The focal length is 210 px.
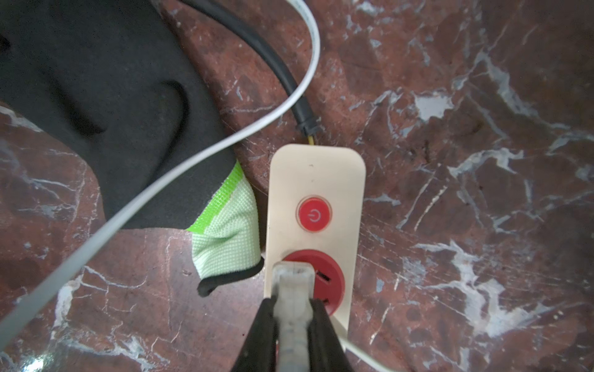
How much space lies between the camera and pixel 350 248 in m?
0.103

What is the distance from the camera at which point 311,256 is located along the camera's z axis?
101mm

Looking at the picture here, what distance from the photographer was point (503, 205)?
0.415 feet

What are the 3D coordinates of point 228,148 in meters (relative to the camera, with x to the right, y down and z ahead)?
(-0.034, -0.020, 0.116)

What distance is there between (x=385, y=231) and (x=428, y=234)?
0.086ft

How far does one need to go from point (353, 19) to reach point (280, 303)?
0.138 m

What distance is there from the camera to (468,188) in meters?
0.126

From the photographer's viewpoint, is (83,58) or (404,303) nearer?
(83,58)

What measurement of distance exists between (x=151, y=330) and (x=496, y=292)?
0.233 meters

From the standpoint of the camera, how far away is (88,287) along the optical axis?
145 millimetres

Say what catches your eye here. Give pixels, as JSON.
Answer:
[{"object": "white plug", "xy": [294, 280]}]

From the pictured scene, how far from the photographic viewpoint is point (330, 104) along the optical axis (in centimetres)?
12.2

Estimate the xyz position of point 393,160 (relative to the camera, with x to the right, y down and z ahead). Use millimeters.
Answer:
(62, -15, 125)

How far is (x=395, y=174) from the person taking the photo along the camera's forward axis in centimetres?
12.6

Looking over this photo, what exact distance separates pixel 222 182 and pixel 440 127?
129 mm

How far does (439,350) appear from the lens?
141 mm

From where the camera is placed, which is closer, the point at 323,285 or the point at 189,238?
the point at 323,285
